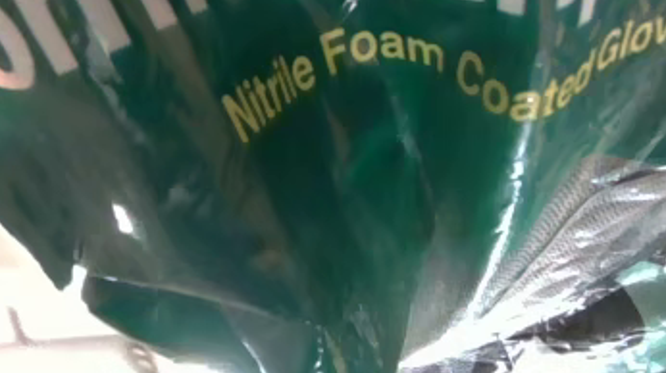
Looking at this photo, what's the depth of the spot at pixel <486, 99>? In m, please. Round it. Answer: 0.08 m
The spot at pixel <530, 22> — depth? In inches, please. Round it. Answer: 3 in
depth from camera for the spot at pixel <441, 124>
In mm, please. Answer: 77 mm
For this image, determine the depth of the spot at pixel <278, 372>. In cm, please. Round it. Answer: 8 cm
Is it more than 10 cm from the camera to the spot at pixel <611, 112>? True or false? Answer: False
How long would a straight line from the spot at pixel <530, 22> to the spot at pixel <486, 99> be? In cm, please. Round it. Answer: 1 cm
